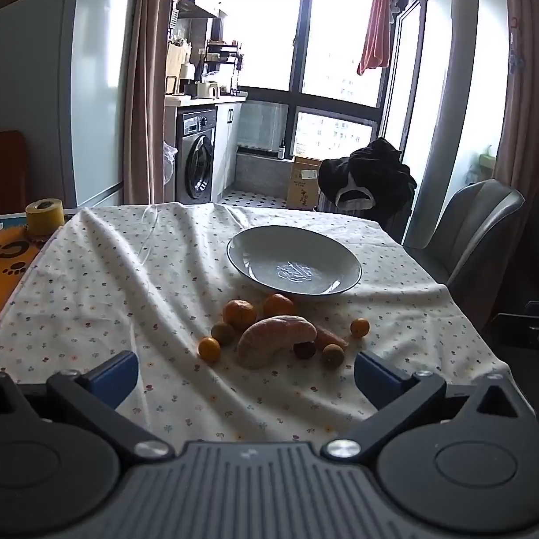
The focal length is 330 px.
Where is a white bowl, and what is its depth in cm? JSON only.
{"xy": [284, 258], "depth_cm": 55.0}
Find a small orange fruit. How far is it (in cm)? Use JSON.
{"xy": [240, 314], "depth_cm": 38.3}
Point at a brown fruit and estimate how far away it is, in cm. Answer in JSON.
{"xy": [223, 332], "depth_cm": 37.1}
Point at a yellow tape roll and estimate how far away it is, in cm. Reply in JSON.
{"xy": [44, 214], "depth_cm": 54.1}
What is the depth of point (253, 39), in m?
2.494
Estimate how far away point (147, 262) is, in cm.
50.9
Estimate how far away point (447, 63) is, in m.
1.058
